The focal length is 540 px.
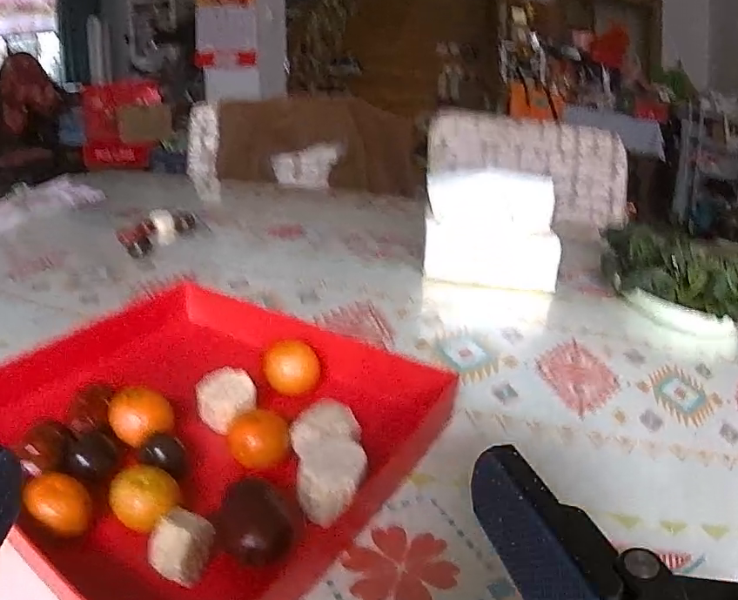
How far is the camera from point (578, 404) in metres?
0.352

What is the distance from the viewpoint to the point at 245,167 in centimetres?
104.9

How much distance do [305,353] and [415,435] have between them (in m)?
0.099

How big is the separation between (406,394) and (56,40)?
267.60 inches

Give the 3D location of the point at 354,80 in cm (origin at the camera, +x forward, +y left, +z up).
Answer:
(373.7, 5.5, 160.9)

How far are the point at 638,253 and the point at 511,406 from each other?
0.298m

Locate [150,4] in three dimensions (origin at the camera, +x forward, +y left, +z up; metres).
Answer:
(5.298, 2.436, 3.556)

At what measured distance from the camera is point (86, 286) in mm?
469

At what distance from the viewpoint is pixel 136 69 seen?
8.951 ft

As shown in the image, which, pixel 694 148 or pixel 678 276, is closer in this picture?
pixel 678 276

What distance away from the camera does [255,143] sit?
1038 millimetres

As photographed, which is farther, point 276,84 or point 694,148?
point 694,148

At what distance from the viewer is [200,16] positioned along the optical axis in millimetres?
2428

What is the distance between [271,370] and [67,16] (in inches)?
269.83

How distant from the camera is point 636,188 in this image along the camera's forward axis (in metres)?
3.165

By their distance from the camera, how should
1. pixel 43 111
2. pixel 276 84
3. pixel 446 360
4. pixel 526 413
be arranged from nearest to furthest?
1. pixel 526 413
2. pixel 446 360
3. pixel 276 84
4. pixel 43 111

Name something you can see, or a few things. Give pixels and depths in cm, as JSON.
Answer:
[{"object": "red tray", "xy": [388, 374], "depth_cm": 33.6}]

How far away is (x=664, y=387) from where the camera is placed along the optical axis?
37.5cm
